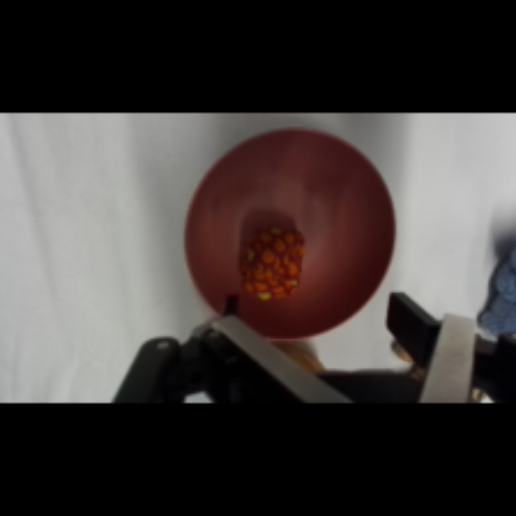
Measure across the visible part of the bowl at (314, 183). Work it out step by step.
Actual size ≈ 16.8 cm
Edge pixels: (200, 184), (382, 279)
Apparent size = √((382 - 200)² + (279 - 184)²) = 205 px
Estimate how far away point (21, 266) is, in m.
0.263
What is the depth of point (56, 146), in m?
0.244
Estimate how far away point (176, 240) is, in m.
0.271
